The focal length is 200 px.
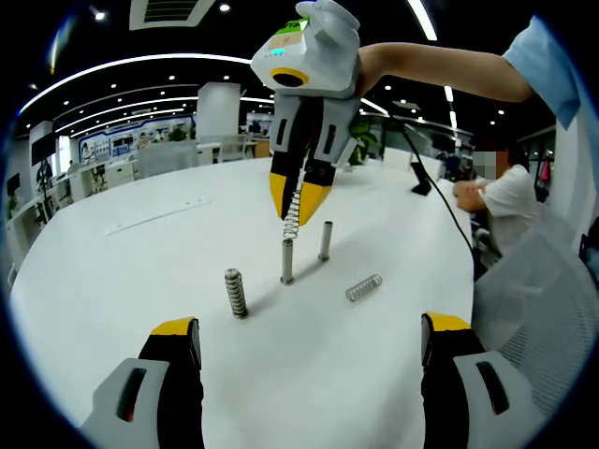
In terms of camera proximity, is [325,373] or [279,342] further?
[279,342]

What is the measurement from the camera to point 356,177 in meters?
0.88

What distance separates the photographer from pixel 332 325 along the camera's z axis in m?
0.19

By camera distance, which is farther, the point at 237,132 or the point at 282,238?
the point at 237,132

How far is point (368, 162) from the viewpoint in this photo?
1.51 metres

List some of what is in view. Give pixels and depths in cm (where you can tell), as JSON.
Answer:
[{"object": "seated person", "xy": [511, 201]}, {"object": "sprung pin", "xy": [235, 292], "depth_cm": 16.7}]

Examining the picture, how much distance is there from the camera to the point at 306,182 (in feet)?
0.59

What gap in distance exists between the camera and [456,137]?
3962 millimetres

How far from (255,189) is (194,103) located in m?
6.13

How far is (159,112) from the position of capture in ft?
13.26

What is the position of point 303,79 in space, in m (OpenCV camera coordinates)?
(-0.003, -0.106, 0.112)

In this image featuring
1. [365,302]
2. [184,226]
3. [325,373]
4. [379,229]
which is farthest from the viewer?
[379,229]

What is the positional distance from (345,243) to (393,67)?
0.28 metres

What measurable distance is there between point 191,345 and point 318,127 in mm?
187

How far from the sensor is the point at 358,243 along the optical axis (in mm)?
340

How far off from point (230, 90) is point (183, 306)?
553.1 cm

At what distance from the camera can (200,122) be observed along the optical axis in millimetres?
3921

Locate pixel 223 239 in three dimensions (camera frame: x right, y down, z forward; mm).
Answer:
(-143, 20, 314)
